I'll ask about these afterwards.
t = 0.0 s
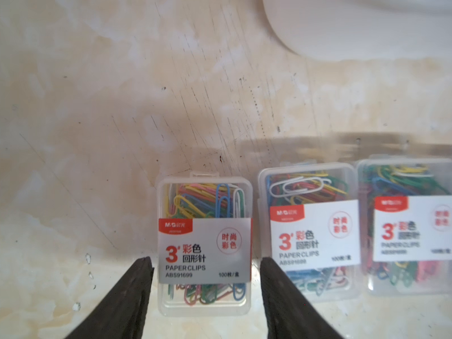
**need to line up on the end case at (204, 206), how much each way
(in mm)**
right: 2 mm, up: 25 mm

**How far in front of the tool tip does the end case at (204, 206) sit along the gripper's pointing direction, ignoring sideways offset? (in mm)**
16 mm

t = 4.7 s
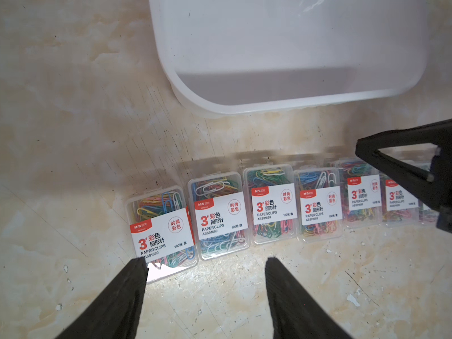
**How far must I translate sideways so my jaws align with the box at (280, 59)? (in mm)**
right: 86 mm

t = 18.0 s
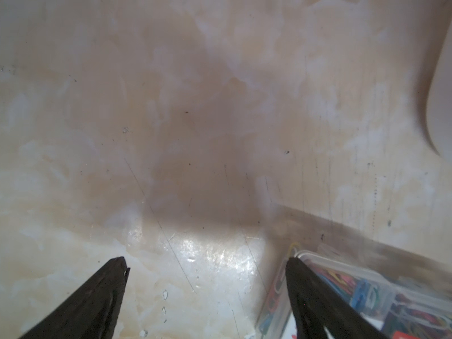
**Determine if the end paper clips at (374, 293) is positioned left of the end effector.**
no

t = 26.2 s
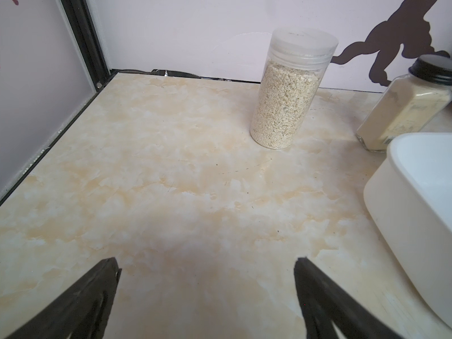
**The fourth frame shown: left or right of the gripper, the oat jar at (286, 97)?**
right

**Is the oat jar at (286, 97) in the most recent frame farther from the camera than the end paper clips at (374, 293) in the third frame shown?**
yes

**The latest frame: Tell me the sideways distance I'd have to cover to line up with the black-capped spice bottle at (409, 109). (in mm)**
right: 235 mm

